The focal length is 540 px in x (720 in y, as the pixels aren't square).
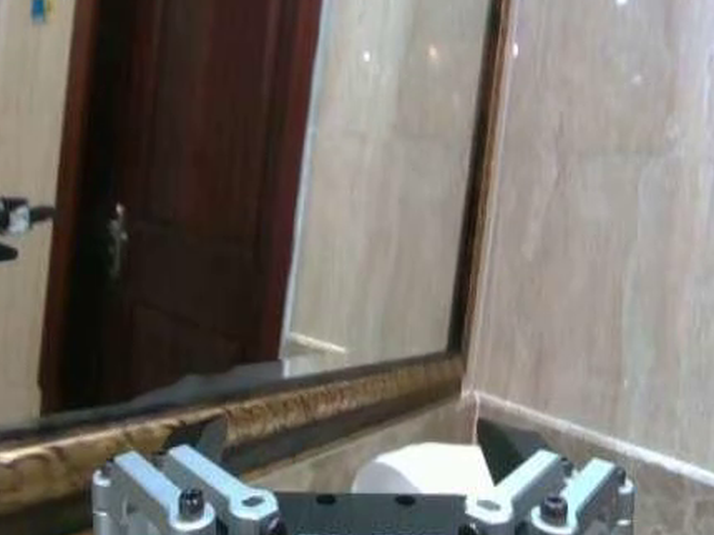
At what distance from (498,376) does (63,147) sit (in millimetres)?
1083

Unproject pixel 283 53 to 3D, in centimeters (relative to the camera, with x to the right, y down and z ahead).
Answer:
(-13.6, -29.6, 98.9)

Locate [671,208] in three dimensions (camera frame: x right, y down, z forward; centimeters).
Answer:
(37.9, -5.4, 67.4)

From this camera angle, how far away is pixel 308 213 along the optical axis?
917 mm

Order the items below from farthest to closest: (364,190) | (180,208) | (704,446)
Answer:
1. (180,208)
2. (364,190)
3. (704,446)

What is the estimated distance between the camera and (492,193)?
737 mm

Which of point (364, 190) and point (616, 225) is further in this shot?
point (364, 190)

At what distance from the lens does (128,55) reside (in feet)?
3.914

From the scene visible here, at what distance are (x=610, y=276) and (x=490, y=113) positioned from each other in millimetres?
215

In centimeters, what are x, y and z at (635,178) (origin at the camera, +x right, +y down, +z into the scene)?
(34.6, -8.4, 69.5)

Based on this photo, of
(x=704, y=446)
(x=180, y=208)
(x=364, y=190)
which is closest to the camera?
(x=704, y=446)

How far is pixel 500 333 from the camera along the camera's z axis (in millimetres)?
751

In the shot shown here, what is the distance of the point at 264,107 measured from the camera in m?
0.992

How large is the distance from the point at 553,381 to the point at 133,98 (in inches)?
37.80

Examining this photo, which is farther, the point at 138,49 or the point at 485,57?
the point at 138,49

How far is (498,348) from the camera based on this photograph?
2.457 feet

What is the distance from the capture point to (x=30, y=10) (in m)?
1.365

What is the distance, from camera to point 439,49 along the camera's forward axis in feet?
2.742

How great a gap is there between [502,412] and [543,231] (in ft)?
0.623

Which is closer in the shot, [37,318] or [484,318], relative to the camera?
[484,318]

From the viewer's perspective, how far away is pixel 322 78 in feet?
3.041

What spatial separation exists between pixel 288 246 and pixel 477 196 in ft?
1.207

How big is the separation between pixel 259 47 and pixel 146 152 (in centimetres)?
32.4
